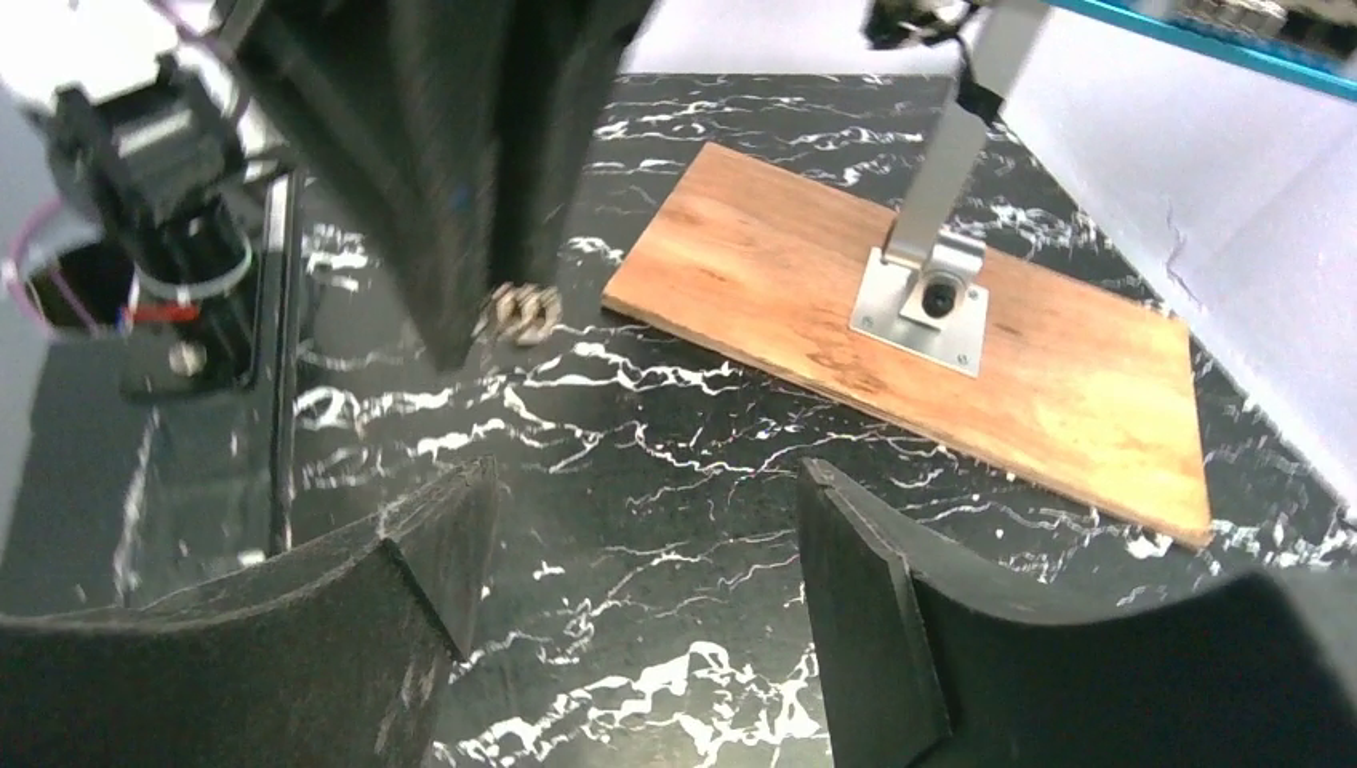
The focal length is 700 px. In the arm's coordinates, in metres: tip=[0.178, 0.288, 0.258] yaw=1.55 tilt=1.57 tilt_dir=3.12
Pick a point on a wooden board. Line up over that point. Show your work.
Wooden board: at (736, 276)
Where the gripper would land: (590, 744)
Gap right in the image ≈ 0.088 m
Gap up in the image ≈ 0.319 m
Image right, in the arm's axes = (cos(yaw), sin(yaw)) = (cos(1.55), sin(1.55)) = (0.021, 1.000)
Image up, in the arm's axes = (-sin(yaw), cos(yaw)) = (-1.000, 0.021)
Move = gap right · image right + gap up · image up = 0.088 · (0.021, 1.000) + 0.319 · (-1.000, 0.021) = (-0.317, 0.095) m
New position = tip + move = (0.178, 0.288) + (-0.317, 0.095) = (-0.139, 0.383) m
Distance to move = √((-0.317)² + 0.095²) = 0.331 m
Lined up before the move (within 0.02 m)? 0.331 ≥ 0.02, so no
